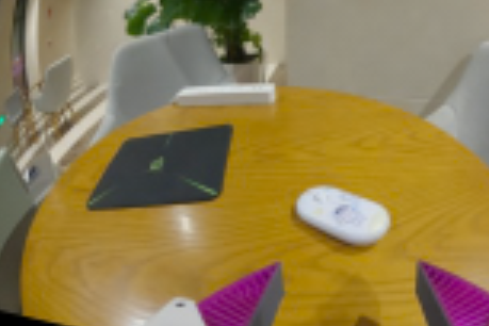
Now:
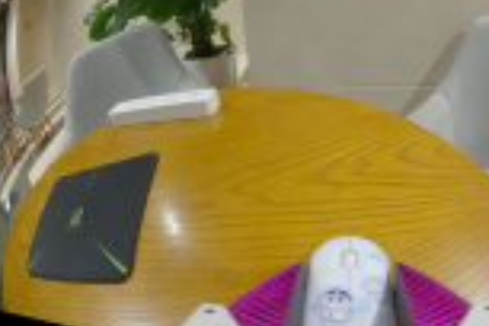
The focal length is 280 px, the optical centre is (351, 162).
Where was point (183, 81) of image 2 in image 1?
[225, 81]
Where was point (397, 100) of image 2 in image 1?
[412, 111]
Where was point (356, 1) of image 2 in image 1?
[381, 24]
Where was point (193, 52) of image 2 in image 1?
[226, 57]
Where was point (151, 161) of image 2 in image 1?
[227, 129]
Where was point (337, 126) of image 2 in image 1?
[366, 117]
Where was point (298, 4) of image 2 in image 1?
[333, 24]
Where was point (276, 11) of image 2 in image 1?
[313, 28]
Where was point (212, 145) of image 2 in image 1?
[276, 123]
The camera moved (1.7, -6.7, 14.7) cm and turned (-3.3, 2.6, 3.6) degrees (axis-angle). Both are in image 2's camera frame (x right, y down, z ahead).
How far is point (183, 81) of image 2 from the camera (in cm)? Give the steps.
In image 1: (225, 81)
Lens distortion: too large to triangulate
Depth ≈ 87.5 cm
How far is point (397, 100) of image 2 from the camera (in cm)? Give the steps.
In image 1: (412, 111)
Lens distortion: small
Without the rotation = (412, 111) rotated by (3.3, -2.6, -3.6) degrees = (396, 91)
Parallax in y = 91 − 100 = -9 px, too small to triangulate
Depth ≈ 98.4 cm
